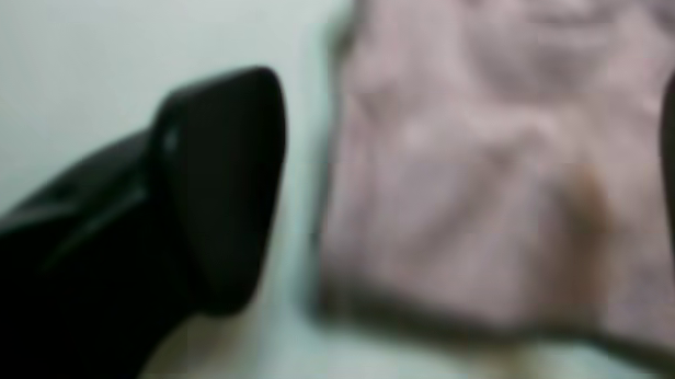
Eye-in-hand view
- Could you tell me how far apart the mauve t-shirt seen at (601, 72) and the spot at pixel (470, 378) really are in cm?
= 9.8
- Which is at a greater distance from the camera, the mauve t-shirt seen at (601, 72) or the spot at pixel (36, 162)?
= mauve t-shirt seen at (601, 72)
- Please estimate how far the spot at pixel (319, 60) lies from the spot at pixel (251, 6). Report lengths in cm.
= 2.0
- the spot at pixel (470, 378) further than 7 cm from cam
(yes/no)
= yes
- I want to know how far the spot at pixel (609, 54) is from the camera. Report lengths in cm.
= 16.4
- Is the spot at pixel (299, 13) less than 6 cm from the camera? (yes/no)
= no
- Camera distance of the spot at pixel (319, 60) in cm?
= 15.1
